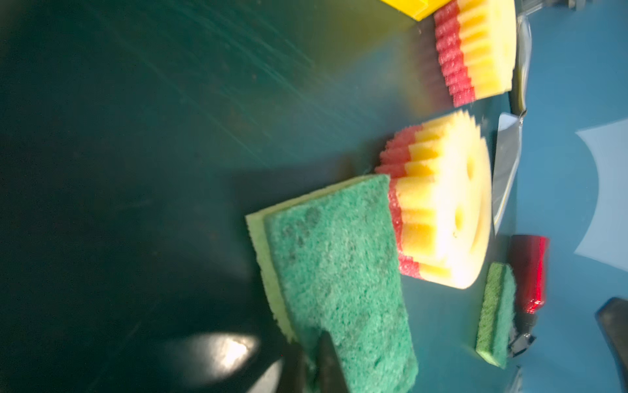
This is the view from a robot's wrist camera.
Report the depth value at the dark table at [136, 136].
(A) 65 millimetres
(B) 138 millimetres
A
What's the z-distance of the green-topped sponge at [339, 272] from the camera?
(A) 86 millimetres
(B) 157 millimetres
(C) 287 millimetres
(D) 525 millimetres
A
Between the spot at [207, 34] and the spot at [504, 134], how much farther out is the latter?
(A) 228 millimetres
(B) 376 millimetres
A
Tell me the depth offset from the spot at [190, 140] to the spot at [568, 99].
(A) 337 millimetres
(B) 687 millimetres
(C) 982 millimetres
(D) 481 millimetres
A
